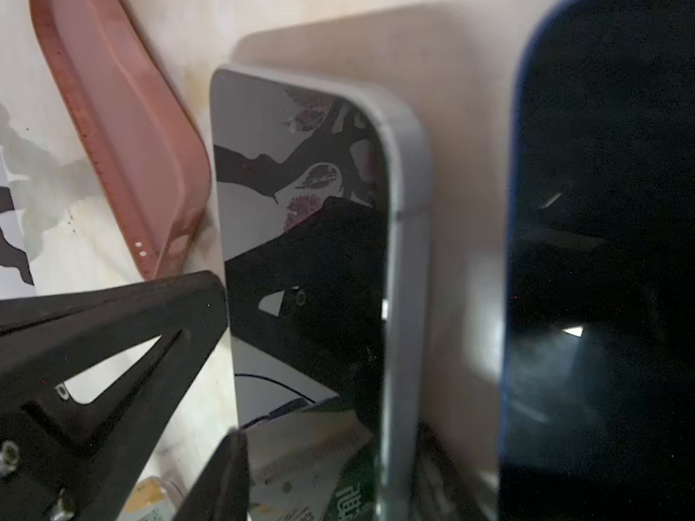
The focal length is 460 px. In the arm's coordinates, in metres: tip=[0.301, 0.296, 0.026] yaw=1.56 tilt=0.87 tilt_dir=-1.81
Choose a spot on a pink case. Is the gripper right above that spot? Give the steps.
Pink case: pixel (137, 132)
Where the gripper would land: (333, 455)
Offset right in the picture ≈ -0.125 m
Offset up in the picture ≈ 0.047 m
Picture right, in the arm's axes = (cos(yaw), sin(yaw)) = (cos(1.56), sin(1.56)) = (0.011, 1.000)
Picture up, in the arm's axes = (-sin(yaw), cos(yaw)) = (-1.000, 0.011)
Move = offset right · picture right + offset up · picture up = -0.125 · (0.011, 1.000) + 0.047 · (-1.000, 0.011) = (-0.048, -0.124) m
Target = tip + move = (0.301, 0.296) + (-0.048, -0.124) = (0.253, 0.172) m
Distance to move = √((-0.048)² + (-0.124)²) = 0.133 m
Lined up (within 0.02 m)? 0.133 ≥ 0.02, so no
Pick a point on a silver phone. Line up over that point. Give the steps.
Silver phone: pixel (318, 143)
Where the gripper would land: (333, 455)
Offset right in the picture ≈ -0.006 m
Offset up in the picture ≈ 0.061 m
Picture right, in the arm's axes = (cos(yaw), sin(yaw)) = (cos(1.56), sin(1.56)) = (0.011, 1.000)
Picture up, in the arm's axes = (-sin(yaw), cos(yaw)) = (-1.000, 0.011)
Move = offset right · picture right + offset up · picture up = -0.006 · (0.011, 1.000) + 0.061 · (-1.000, 0.011) = (-0.061, -0.005) m
Target = tip + move = (0.301, 0.296) + (-0.061, -0.005) = (0.240, 0.291) m
Distance to move = √((-0.061)² + (-0.005)²) = 0.061 m
Lined up before moving (within 0.02 m)? 0.061 ≥ 0.02, so no
